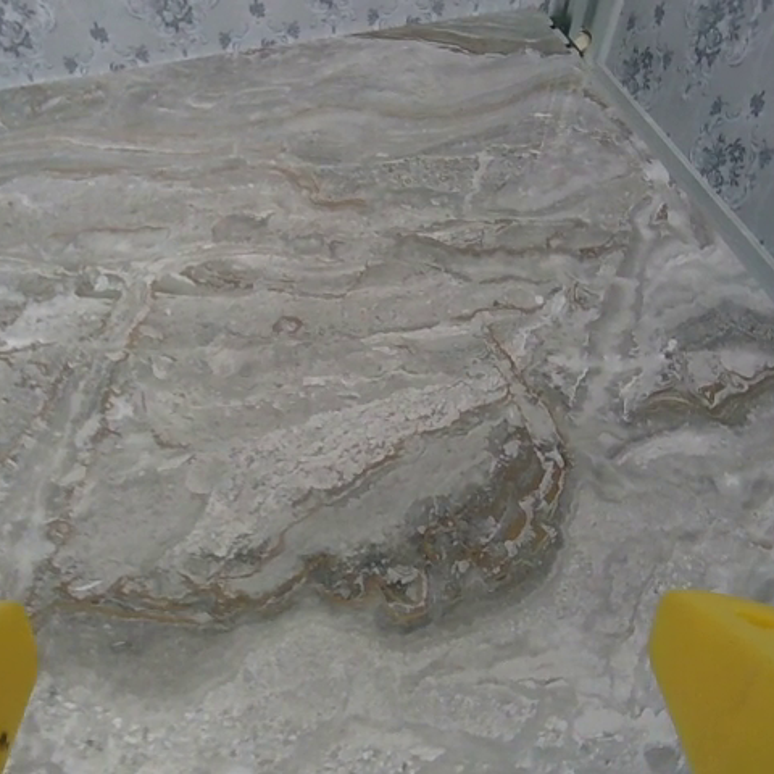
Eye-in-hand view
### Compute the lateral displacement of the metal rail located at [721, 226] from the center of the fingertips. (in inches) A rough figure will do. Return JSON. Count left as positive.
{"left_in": -8}

